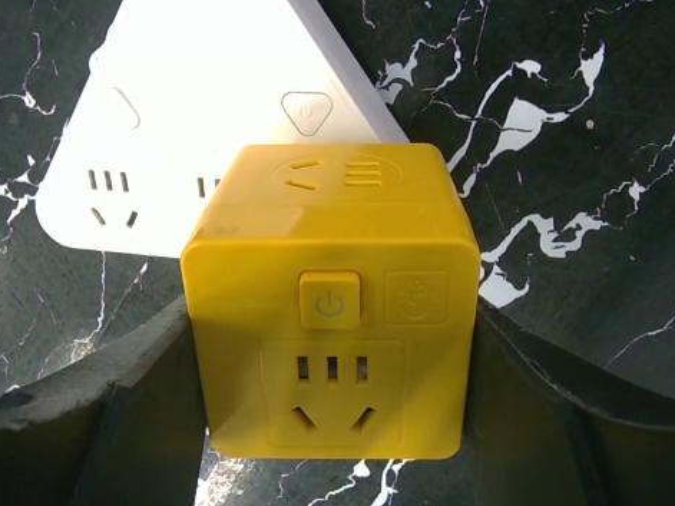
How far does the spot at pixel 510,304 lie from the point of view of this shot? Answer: 21cm
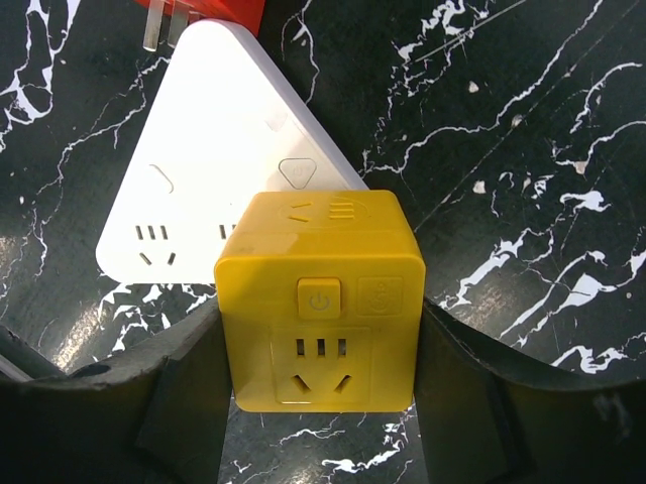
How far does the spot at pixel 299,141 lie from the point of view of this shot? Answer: 16cm
